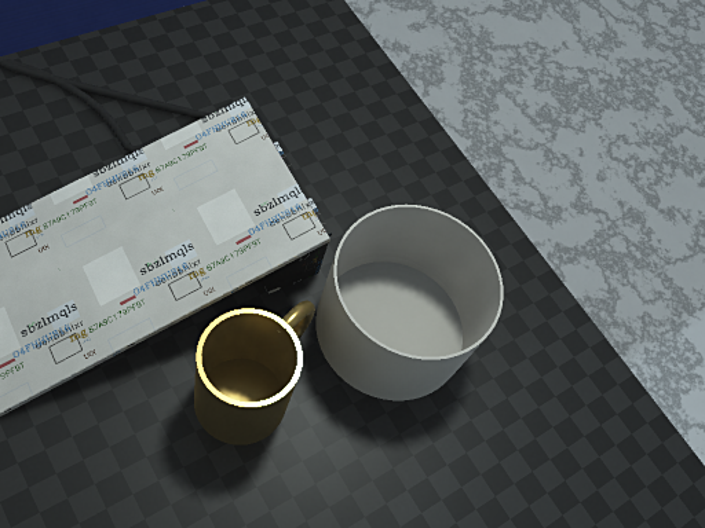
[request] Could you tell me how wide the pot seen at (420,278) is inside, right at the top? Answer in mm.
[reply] 116 mm.
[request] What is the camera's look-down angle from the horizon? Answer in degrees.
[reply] 59°.
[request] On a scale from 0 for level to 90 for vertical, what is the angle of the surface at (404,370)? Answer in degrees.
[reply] 90°.
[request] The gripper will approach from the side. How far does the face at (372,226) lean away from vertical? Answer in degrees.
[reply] 0°.
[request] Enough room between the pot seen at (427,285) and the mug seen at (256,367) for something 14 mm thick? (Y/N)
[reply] N.
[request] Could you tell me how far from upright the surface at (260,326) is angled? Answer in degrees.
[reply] 0°.
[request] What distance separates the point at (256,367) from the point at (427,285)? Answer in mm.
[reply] 155 mm.
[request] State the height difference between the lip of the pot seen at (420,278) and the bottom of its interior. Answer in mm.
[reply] 80 mm.
